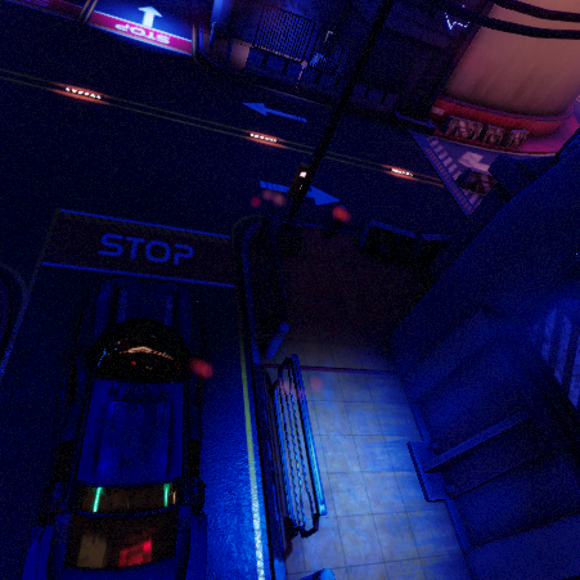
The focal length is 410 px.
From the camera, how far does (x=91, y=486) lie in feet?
15.8

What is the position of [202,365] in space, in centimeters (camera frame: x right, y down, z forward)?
(-150, 128, 702)

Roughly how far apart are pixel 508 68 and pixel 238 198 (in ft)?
64.1

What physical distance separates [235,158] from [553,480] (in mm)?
11958

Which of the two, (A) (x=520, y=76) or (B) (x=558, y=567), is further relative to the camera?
(A) (x=520, y=76)

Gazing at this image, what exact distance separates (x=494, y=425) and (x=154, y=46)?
1897 centimetres

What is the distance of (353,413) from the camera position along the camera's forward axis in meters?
8.57

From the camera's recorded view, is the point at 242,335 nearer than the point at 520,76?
Yes

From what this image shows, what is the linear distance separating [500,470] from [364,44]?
799cm

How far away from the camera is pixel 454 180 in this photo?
18844 mm

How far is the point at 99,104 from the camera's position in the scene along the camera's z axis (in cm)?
1311

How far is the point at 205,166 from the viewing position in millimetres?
12880

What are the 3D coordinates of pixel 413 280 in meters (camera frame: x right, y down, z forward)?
(3.67, -0.29, 12.37)

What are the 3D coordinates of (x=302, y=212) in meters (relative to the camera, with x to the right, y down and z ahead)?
(0.39, -2.48, 13.06)

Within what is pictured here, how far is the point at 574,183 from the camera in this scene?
6.57 m

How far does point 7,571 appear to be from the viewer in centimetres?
535

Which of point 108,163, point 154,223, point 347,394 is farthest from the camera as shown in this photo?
point 108,163

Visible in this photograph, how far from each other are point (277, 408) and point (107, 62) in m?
14.6

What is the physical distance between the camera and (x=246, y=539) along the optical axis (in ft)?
21.6

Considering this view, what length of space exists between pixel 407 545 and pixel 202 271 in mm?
6905

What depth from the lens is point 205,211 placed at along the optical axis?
11437 millimetres

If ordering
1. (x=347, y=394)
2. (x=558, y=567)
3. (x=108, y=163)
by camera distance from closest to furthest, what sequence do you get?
1. (x=558, y=567)
2. (x=347, y=394)
3. (x=108, y=163)
